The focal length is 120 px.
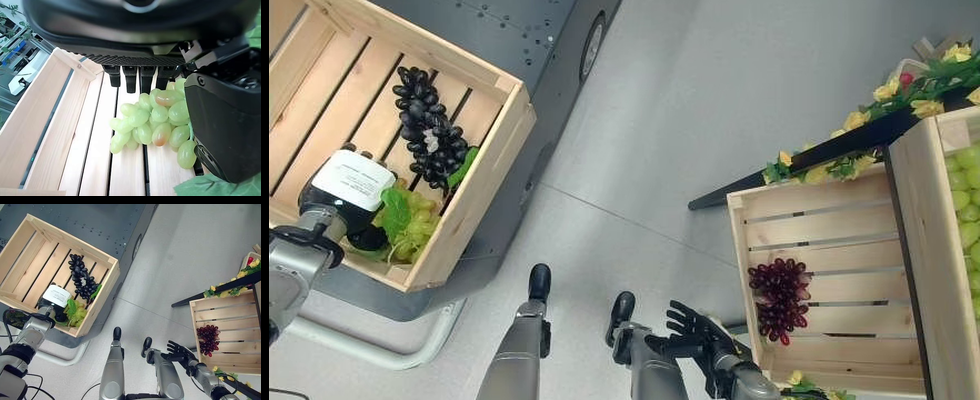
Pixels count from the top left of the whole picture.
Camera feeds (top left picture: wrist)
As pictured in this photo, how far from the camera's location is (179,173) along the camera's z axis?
0.149 meters

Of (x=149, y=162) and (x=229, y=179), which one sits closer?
(x=229, y=179)

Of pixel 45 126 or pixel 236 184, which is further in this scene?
pixel 45 126

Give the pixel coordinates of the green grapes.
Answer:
(157, 122)

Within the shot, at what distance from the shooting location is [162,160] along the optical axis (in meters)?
0.168

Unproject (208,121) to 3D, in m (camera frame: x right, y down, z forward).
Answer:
(0.042, 0.011, 0.072)

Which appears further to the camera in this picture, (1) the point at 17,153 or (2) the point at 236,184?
(1) the point at 17,153

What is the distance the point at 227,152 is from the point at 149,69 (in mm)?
87

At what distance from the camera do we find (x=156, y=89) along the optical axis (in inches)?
5.93

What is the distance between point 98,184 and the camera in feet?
0.663

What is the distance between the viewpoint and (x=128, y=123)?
0.173 metres

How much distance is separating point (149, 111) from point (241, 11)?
139 mm

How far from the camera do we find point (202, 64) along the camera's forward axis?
0.061 metres

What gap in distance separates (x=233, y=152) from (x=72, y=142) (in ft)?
1.050

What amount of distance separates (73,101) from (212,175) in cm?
35.1

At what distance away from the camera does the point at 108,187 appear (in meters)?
0.192

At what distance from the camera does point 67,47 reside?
2.35 inches

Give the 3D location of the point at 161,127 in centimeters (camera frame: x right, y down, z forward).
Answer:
(3.3, 3.4, 16.2)
